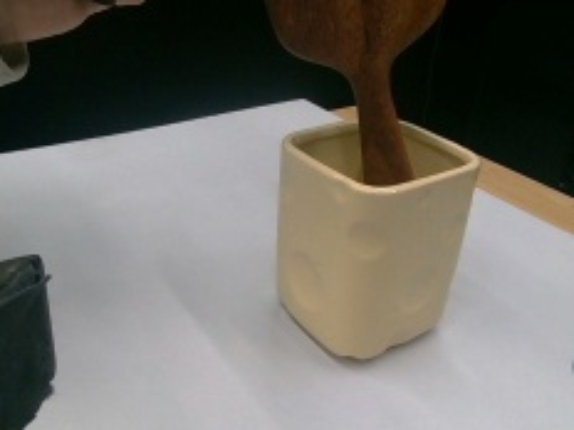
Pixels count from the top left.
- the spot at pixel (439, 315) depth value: 31 centimetres
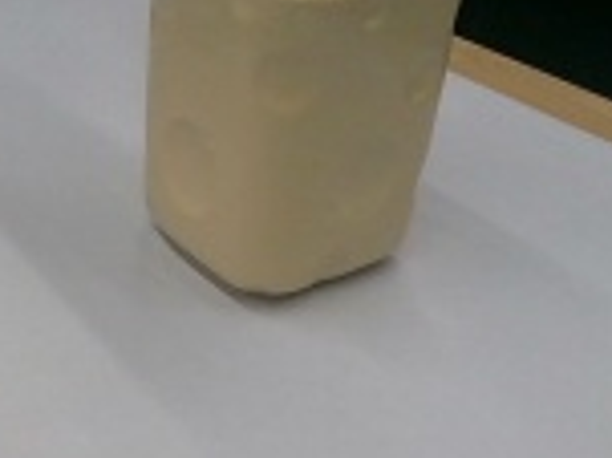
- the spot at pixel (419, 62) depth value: 29 centimetres
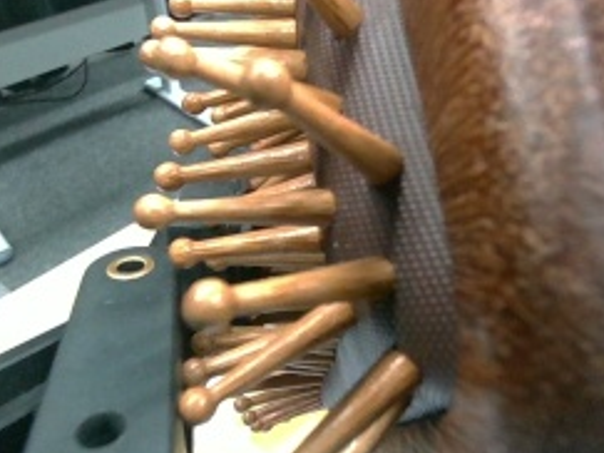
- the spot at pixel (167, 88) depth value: 186 centimetres
